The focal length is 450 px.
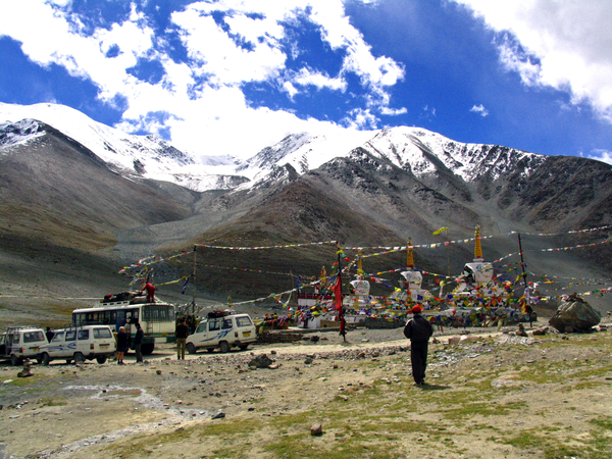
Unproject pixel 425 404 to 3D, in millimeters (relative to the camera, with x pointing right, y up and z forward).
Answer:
(1817, -2653, 6887)

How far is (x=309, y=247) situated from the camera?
7694cm

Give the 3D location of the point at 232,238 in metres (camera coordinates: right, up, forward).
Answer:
(-12.28, -1.44, 75.44)

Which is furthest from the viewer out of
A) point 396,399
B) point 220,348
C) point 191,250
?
point 191,250

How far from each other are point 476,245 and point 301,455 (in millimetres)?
40542

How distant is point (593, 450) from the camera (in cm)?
418

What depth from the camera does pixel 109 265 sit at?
58.8 metres

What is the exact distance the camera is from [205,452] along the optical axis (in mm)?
5234

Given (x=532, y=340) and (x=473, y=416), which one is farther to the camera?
(x=532, y=340)

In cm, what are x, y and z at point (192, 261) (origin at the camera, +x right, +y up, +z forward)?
(-1540, -435, 6150)

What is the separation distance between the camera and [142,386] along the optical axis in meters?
10.8

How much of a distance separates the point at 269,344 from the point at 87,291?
31032mm

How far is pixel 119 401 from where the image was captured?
9.00 m

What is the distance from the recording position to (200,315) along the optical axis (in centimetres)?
4228

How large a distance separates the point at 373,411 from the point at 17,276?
50527 millimetres

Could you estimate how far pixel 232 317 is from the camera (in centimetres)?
1991

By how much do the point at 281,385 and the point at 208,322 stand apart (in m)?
10.6

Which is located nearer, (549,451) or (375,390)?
(549,451)

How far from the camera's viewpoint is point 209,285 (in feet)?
188

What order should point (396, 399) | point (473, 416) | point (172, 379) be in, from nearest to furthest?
point (473, 416) < point (396, 399) < point (172, 379)

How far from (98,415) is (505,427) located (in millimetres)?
6582

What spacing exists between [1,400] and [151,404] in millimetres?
3266

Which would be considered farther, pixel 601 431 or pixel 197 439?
pixel 197 439
